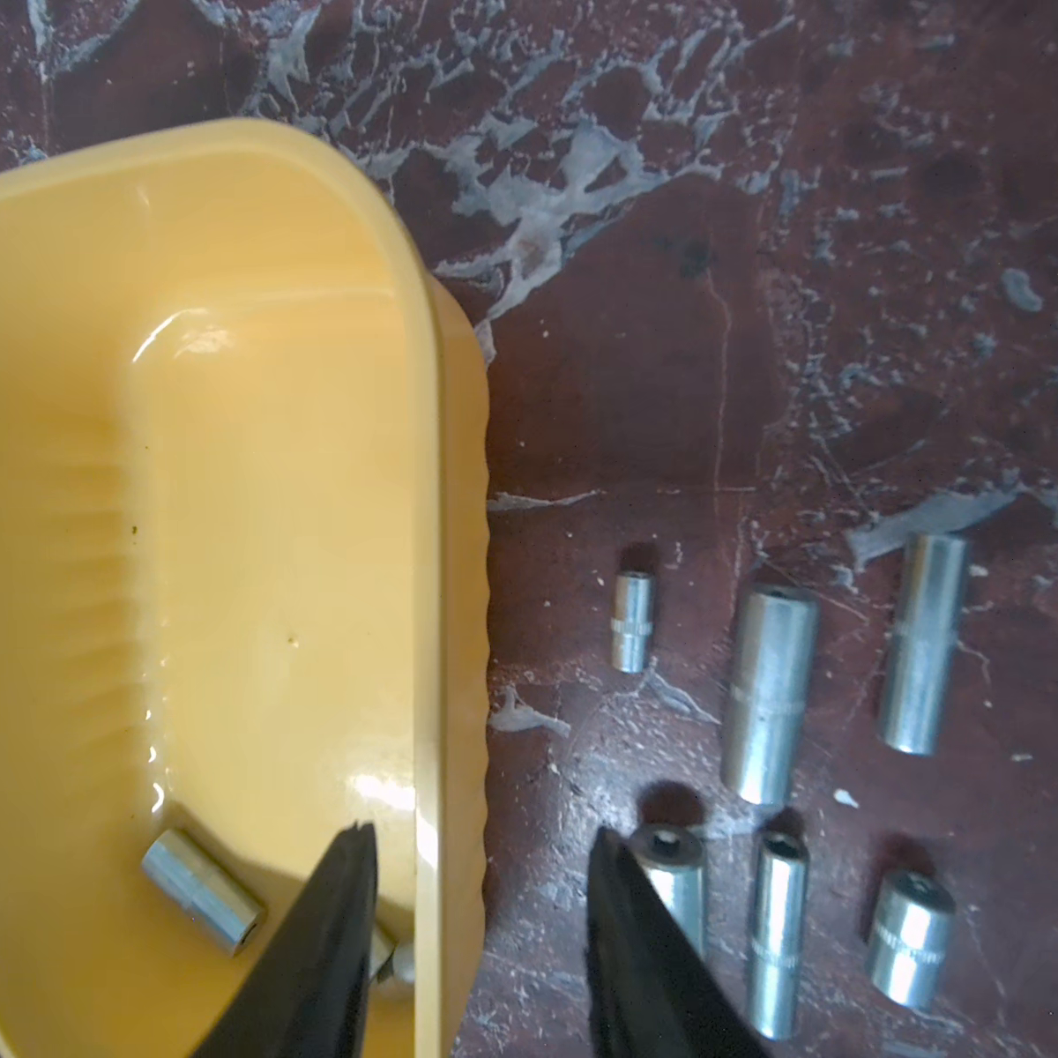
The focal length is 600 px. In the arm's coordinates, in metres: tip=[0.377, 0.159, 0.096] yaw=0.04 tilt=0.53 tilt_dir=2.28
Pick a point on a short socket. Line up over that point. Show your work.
Short socket: at (913, 905)
Where the gripper would land: (577, 692)
Error right in the picture ≈ 0.081 m
Error up in the picture ≈ -0.035 m
Picture right, in the arm's axes = (cos(yaw), sin(yaw)) = (cos(0.04), sin(0.04)) = (0.999, 0.040)
Picture up, in the arm's axes = (-sin(yaw), cos(yaw)) = (-0.040, 0.999)
Move = error right × picture right + error up × picture up = 0.081 × (0.999, 0.040) + (-0.035) × (-0.040, 0.999) = (0.082, -0.032) m
New position = tip + move = (0.377, 0.159) + (0.082, -0.032) = (0.459, 0.127) m
Length of the move = √(0.082² + (-0.032)²) = 0.088 m
Lined up before moving (within 0.02 m)? 0.088 ≥ 0.02, so no
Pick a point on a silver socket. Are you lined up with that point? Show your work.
Silver socket: at (778, 611)
Where the gripper would land: (577, 692)
Error right in the picture ≈ 0.050 m
Error up in the picture ≈ 0.029 m
Picture right, in the arm's axes = (cos(yaw), sin(yaw)) = (cos(0.04), sin(0.04)) = (0.999, 0.040)
Picture up, in the arm's axes = (-sin(yaw), cos(yaw)) = (-0.040, 0.999)
Move = error right × picture right + error up × picture up = 0.050 × (0.999, 0.040) + 0.029 × (-0.040, 0.999) = (0.049, 0.031) m
New position = tip + move = (0.377, 0.159) + (0.049, 0.031) = (0.426, 0.190) m
Length of the move = √(0.049² + 0.031²) = 0.058 m
Lined up (within 0.02 m)? 0.058 ≥ 0.02, so no
